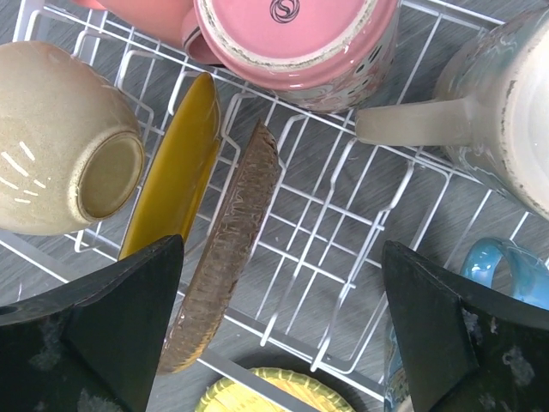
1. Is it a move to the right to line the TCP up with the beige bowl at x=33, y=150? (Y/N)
N.
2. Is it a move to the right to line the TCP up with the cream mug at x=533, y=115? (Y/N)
Y.
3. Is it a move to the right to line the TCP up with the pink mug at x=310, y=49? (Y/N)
Y.
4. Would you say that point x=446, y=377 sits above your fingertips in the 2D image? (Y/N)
N.
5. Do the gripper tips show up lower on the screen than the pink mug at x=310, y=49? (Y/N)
Y.
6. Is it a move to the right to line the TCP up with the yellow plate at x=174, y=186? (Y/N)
N.
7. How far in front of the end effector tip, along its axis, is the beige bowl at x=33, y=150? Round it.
The axial distance from the jaws to the beige bowl at x=33, y=150 is 6 centimetres.
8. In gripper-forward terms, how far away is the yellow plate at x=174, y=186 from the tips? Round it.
Looking down the gripper's axis, the fingertips are behind the yellow plate at x=174, y=186 by 2 centimetres.
